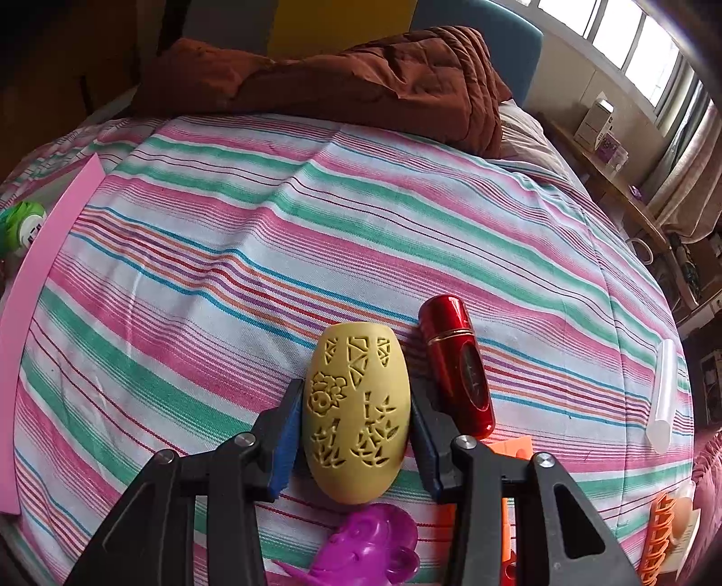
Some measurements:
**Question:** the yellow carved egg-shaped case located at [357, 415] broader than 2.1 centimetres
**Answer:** yes

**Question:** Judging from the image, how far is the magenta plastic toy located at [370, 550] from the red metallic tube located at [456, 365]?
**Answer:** 8.4 centimetres

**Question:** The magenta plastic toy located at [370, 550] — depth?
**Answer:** 6.5 centimetres

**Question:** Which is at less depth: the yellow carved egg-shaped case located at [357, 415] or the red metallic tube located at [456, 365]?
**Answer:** the yellow carved egg-shaped case

